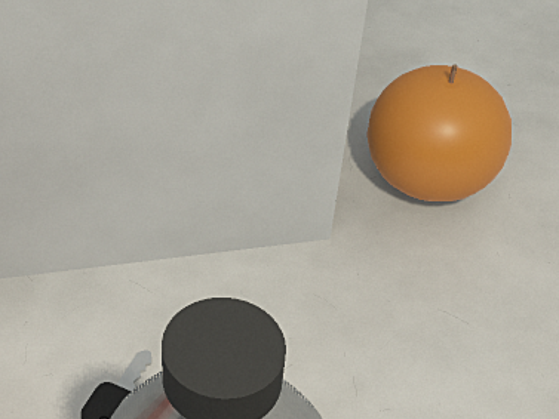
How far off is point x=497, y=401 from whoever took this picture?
0.424 metres

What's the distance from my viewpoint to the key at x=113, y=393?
0.405 metres

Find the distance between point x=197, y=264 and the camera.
0.467 metres

